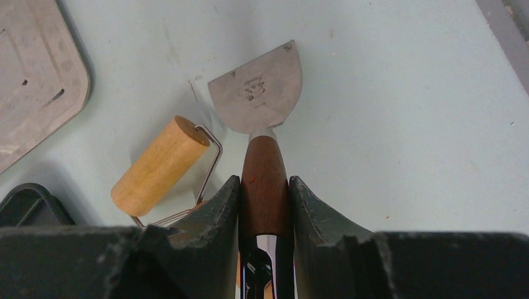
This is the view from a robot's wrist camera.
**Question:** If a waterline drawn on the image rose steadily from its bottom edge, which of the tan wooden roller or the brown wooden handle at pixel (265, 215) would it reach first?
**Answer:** The brown wooden handle

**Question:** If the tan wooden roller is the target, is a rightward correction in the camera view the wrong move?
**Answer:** Yes

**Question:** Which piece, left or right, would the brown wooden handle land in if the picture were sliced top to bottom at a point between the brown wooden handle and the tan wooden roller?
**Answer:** Right

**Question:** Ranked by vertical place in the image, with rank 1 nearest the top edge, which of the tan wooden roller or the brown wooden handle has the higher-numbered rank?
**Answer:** The brown wooden handle

